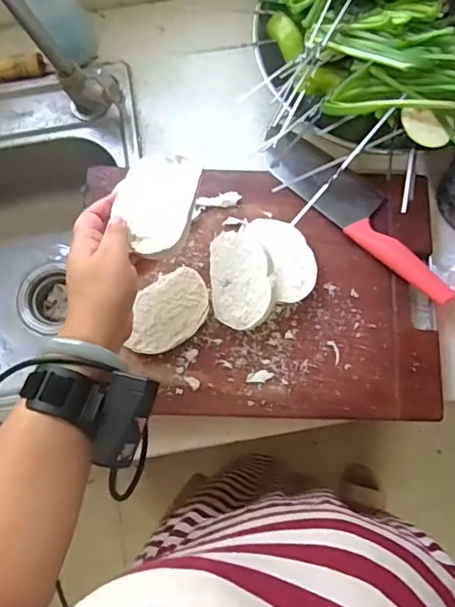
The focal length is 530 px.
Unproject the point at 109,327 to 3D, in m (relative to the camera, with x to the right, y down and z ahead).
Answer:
(-0.096, 0.020, 0.439)

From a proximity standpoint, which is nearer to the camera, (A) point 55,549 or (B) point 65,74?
(A) point 55,549

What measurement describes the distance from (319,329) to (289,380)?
0.210ft

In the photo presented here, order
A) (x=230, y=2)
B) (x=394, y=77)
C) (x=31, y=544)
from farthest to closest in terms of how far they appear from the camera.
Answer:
(x=230, y=2) > (x=394, y=77) > (x=31, y=544)

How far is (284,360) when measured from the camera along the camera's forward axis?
55.8 centimetres

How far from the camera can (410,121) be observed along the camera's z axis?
53.3 cm

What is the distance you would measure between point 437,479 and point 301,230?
35.85 inches

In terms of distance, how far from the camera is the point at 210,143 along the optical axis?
656mm

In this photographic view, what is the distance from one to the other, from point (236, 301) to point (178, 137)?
254mm

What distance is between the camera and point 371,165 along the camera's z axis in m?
0.657

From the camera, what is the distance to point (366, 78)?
547mm

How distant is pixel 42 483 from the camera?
385 mm

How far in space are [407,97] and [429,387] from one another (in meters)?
0.296

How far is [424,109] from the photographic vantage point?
53.2 centimetres

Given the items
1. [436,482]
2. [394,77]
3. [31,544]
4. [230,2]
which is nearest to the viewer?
[31,544]

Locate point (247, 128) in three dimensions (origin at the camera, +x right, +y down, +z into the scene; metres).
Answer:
(0.025, -0.219, 0.656)

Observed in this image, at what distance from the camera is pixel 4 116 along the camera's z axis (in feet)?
2.252

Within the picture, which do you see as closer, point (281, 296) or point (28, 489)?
point (28, 489)

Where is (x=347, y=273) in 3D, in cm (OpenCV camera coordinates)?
(13.2, -3.4, 57.9)

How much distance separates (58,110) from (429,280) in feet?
1.675

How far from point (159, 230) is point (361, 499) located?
1.107 metres

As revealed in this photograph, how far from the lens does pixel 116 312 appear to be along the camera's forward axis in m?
0.440

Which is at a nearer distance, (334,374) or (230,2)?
(334,374)
